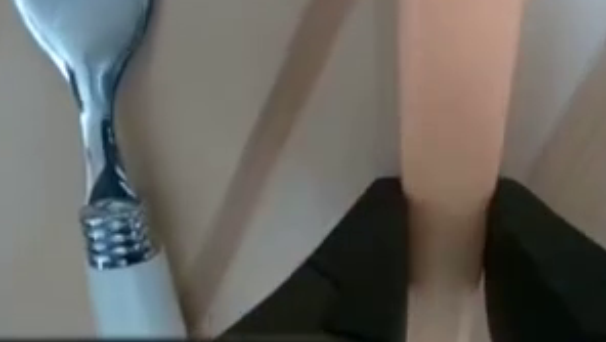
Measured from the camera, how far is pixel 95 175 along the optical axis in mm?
96

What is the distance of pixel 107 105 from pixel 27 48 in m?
0.014

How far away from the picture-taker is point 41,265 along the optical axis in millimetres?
110

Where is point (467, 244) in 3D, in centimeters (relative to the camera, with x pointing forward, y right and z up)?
(9.4, 2.4, -1.0)

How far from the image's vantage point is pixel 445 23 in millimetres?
78

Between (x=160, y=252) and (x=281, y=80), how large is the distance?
0.105ft

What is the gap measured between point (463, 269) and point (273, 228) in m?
0.028

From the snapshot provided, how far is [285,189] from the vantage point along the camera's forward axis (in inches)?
3.83

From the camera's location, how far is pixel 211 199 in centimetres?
10.0

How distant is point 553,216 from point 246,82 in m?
0.046

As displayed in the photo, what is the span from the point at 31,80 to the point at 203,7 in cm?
2.8

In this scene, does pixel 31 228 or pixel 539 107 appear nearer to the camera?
pixel 539 107

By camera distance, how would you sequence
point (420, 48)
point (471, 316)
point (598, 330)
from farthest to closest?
point (471, 316)
point (420, 48)
point (598, 330)

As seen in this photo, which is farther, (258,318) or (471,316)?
(471,316)

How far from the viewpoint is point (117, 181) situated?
97 millimetres

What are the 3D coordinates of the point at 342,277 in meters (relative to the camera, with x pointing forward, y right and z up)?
(0.072, 0.004, -0.011)

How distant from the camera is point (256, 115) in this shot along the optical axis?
9.4cm

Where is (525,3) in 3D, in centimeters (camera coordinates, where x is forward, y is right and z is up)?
(8.1, 2.9, 2.2)

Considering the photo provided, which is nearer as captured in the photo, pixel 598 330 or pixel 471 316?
pixel 598 330

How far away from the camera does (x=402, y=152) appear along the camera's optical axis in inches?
3.56

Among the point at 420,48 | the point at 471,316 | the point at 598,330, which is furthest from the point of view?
the point at 471,316

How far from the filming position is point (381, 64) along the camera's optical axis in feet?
0.287
